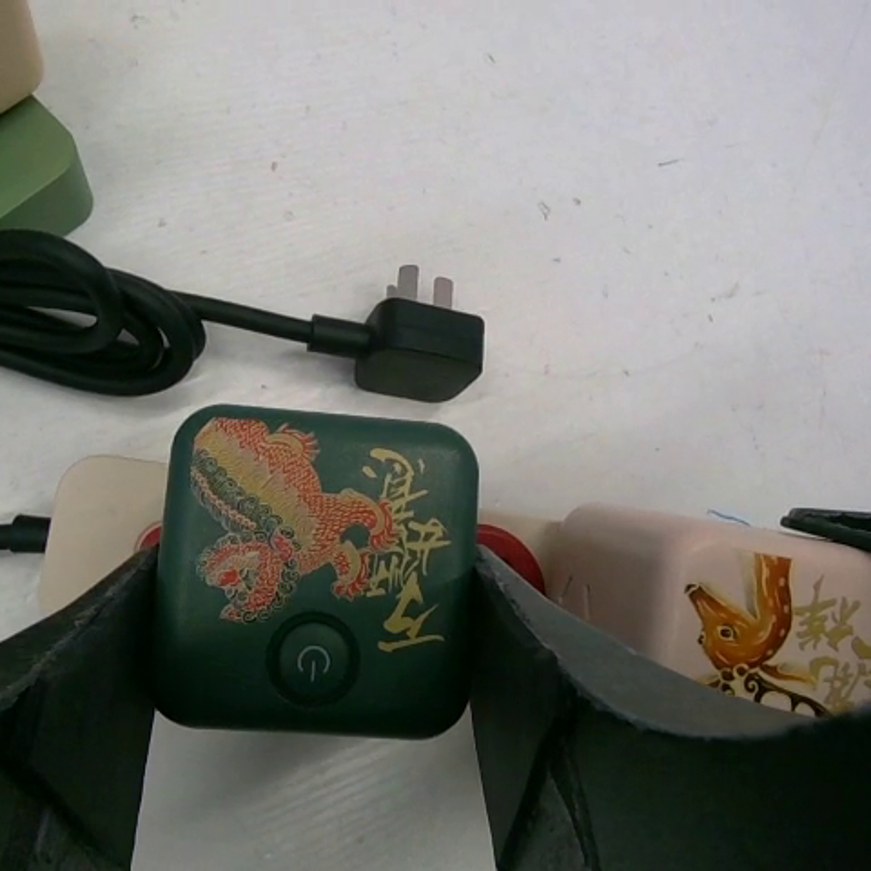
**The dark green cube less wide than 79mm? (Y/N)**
Y

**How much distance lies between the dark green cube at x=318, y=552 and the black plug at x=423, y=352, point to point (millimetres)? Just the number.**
102

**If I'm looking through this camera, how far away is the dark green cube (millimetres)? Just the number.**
122

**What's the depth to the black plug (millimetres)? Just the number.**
209

